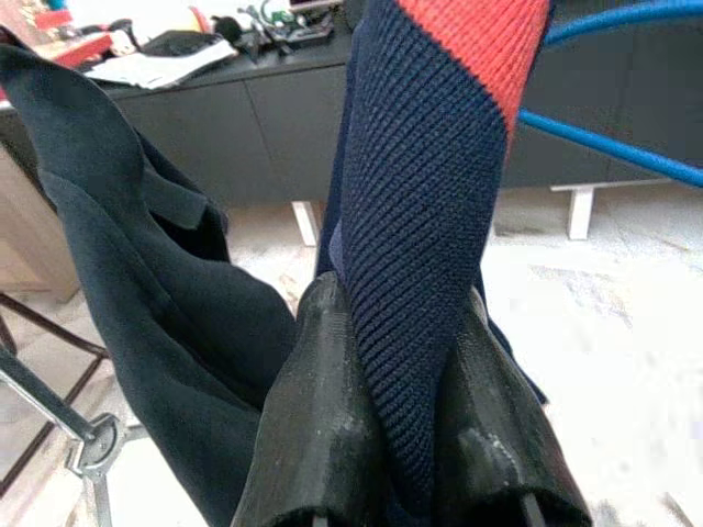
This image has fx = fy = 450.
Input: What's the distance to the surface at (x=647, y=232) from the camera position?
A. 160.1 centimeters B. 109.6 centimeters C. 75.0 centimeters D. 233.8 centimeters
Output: B
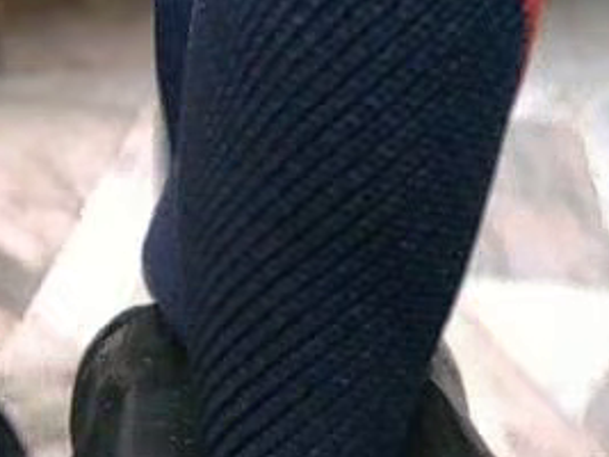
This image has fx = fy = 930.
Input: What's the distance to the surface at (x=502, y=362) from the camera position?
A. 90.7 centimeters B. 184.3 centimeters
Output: A
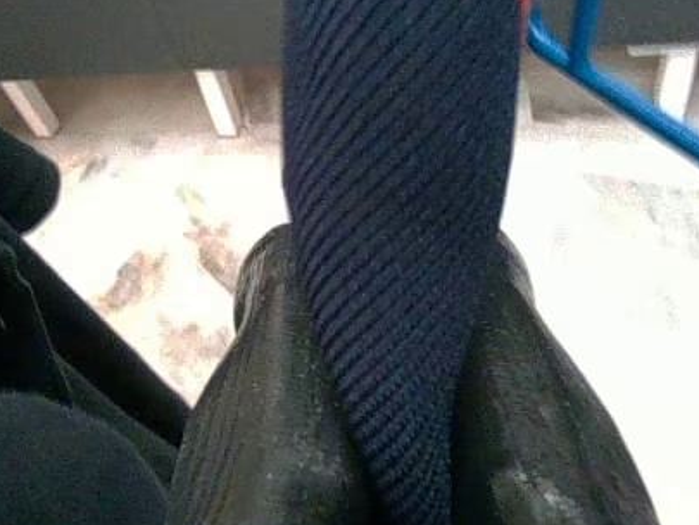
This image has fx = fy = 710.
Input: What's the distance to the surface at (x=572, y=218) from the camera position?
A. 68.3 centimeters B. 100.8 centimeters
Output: B
